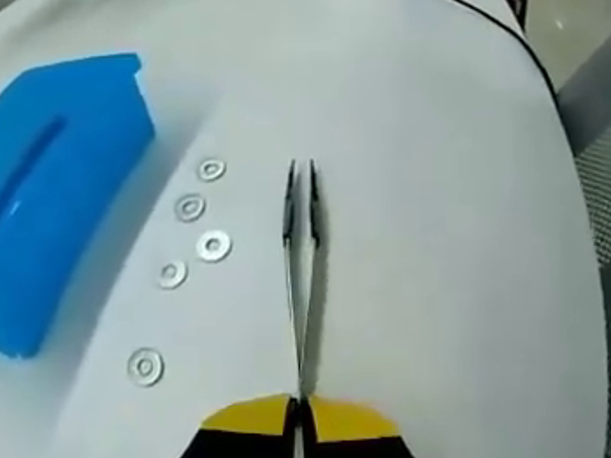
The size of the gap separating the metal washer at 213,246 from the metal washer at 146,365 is 4.6 cm.
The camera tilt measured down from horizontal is 57 degrees.
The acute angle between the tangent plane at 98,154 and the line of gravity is 4 degrees.
